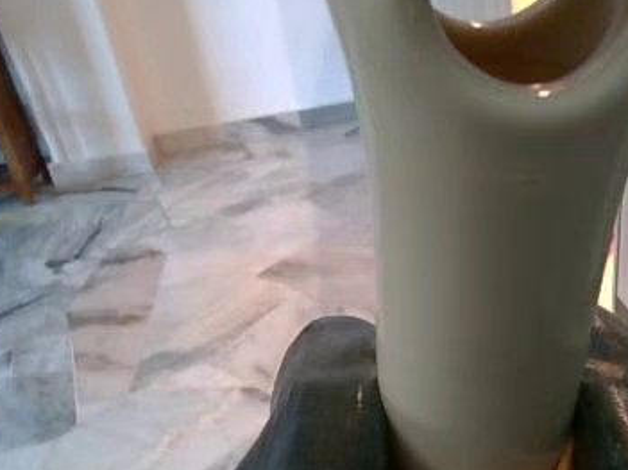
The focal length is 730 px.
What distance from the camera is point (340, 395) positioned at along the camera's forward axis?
0.069 m

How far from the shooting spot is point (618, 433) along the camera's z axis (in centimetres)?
6.3

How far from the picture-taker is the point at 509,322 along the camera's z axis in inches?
2.34

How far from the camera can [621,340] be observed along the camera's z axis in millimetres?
79

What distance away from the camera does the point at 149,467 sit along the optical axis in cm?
126.5

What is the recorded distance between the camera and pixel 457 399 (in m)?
0.064

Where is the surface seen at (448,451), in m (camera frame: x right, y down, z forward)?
(0.013, 0.020, 0.066)

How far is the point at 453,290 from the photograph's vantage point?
6.0 cm

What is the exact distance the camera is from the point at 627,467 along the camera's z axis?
0.196 ft

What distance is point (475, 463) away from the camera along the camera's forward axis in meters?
0.066
